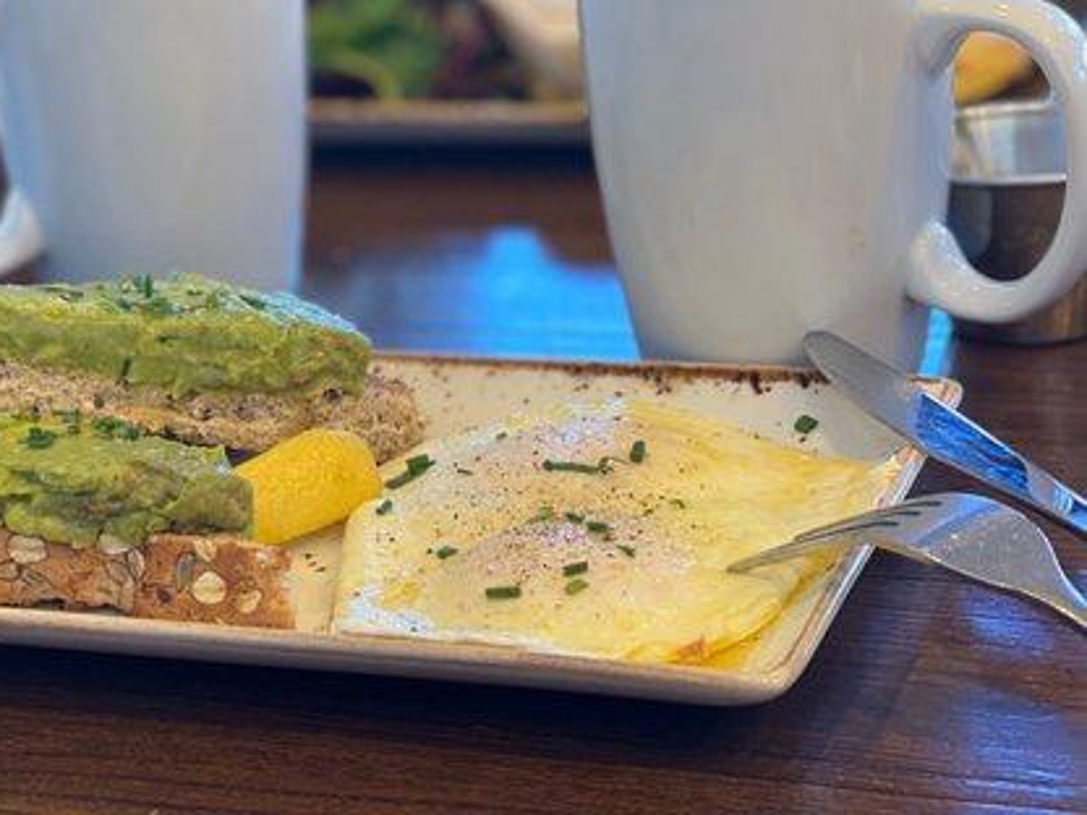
Q: Measure the straight-line distance from the metal fork at pixel (952,547) to the white ceramic mug at pixel (121,77).
A: The direct distance between the metal fork at pixel (952,547) and the white ceramic mug at pixel (121,77) works out to 11.0 inches.
Q: How much length does the small metal container have?
A: The physical length of the small metal container comes to roughly 2.2 inches.
Q: How much distance separates the camera from the white ceramic mug at pixel (121,77)?
A: The photo places the white ceramic mug at pixel (121,77) at a depth of 32.5 inches.
